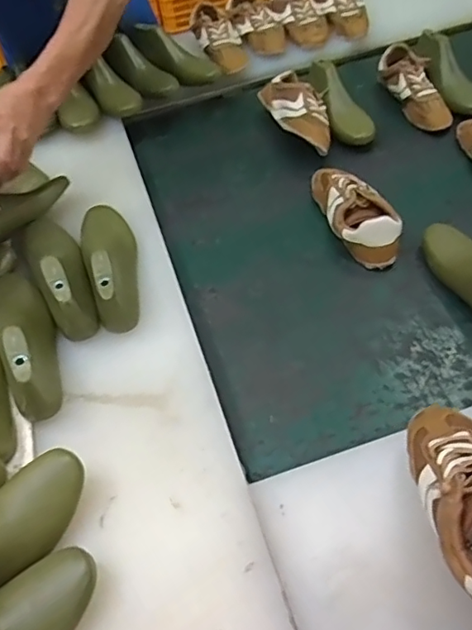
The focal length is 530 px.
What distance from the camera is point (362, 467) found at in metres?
0.566

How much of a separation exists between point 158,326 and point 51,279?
0.154 metres

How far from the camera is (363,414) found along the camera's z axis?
26.54 inches

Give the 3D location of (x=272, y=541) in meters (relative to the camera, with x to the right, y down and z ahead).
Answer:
(0.037, 0.233, 0.550)

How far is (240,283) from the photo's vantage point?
823 millimetres

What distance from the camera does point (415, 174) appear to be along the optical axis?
1028mm

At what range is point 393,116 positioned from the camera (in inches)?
42.07

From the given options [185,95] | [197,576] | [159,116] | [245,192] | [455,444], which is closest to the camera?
[455,444]

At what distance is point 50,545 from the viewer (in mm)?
548

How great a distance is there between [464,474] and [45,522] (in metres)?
0.407

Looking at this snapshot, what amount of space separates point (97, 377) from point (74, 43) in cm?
48.5

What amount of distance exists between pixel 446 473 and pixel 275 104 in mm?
797

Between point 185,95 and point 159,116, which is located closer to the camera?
point 185,95

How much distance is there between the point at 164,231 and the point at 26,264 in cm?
22.6

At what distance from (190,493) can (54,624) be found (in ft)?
0.578

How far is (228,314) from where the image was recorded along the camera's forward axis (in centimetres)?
78.9

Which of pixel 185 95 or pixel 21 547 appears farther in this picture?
pixel 185 95

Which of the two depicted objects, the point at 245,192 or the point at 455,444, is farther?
the point at 245,192

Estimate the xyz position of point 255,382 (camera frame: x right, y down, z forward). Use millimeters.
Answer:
(25, 90, 714)

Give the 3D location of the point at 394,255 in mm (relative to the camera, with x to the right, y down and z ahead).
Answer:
(238, -88, 800)

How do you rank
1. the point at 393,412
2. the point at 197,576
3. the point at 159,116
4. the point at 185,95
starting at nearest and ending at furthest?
the point at 197,576 → the point at 393,412 → the point at 185,95 → the point at 159,116

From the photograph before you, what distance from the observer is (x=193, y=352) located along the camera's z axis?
715 mm

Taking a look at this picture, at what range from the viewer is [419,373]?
706 mm
